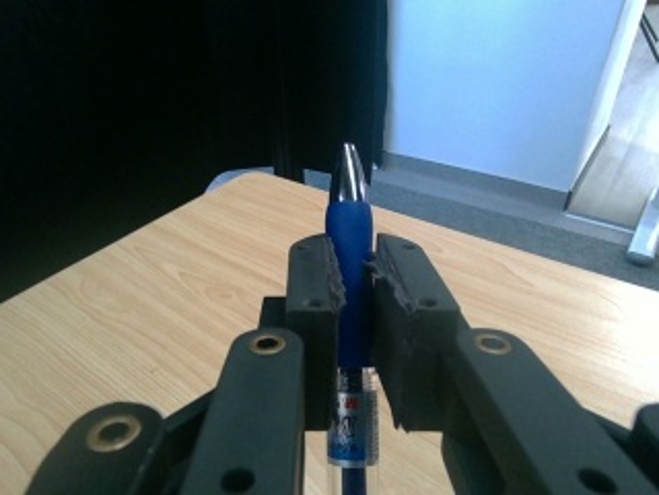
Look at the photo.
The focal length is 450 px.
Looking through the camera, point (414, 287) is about 81mm away.
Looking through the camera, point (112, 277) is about 419mm away.
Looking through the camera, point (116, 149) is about 1097mm away.
